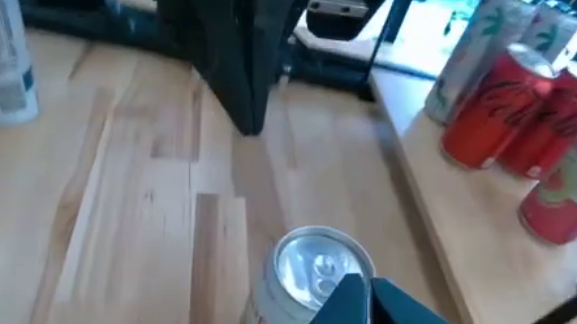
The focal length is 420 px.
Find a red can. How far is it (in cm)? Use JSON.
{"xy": [503, 104], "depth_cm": 39.8}
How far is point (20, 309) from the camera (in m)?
0.271
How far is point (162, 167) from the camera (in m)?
0.389
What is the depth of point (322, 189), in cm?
44.0
